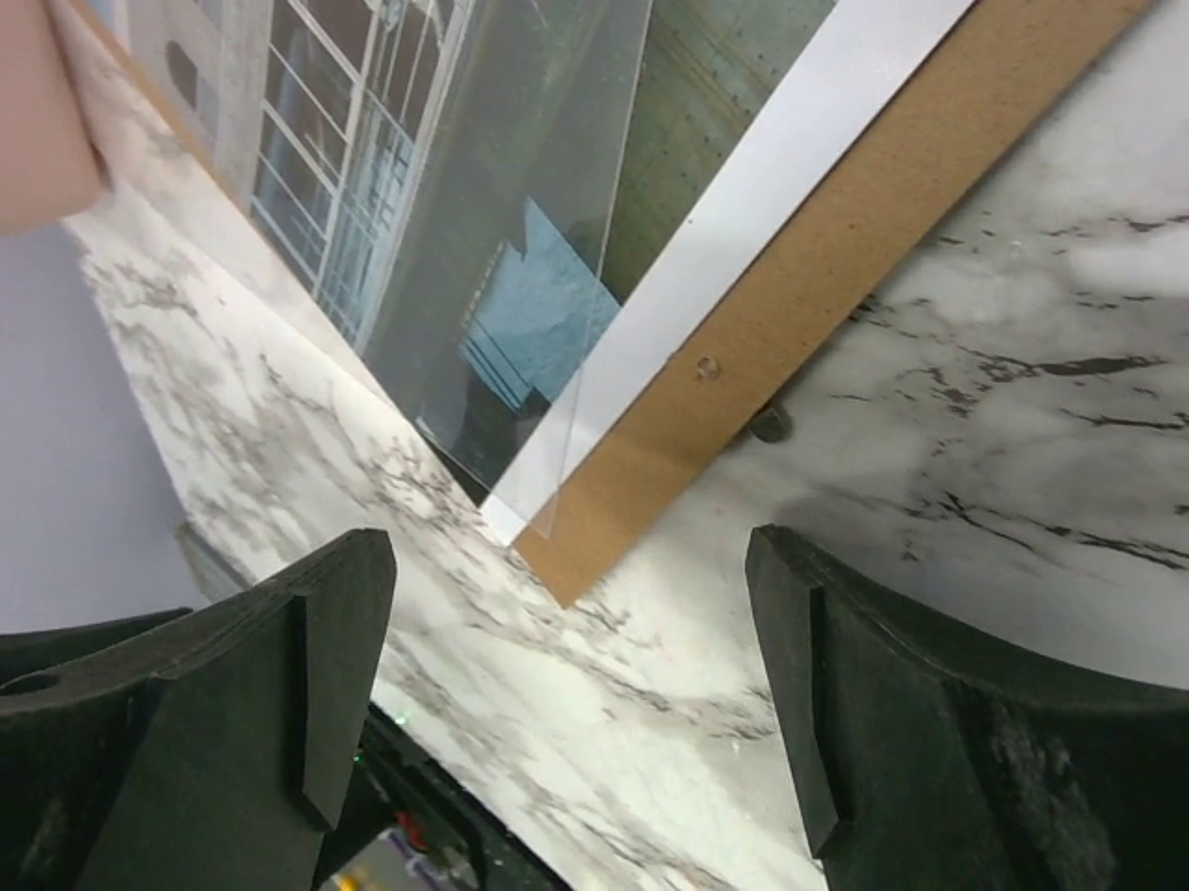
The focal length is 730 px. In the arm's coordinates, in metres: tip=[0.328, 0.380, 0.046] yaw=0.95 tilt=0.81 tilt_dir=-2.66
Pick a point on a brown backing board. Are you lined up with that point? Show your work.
Brown backing board: at (1013, 54)
Spot straight below the gripper: (650, 492)
Gap right in the image: about 0.055 m
Gap up in the image: about 0.088 m
Image right, in the arm's axes = (cos(yaw), sin(yaw)) = (cos(0.95), sin(0.95)) = (0.582, 0.813)
Image up, in the arm's axes = (-sin(yaw), cos(yaw)) = (-0.813, 0.582)
Move = gap right * image right + gap up * image up = 0.055 * (0.582, 0.813) + 0.088 * (-0.813, 0.582) = (-0.040, 0.096) m
Goal = tip + move = (0.328, 0.380) + (-0.040, 0.096) = (0.288, 0.476) m
Distance to move = sqrt((-0.040)^2 + 0.096^2) = 0.104 m
Lined up (within 0.02 m)? 0.104 >= 0.02, so no
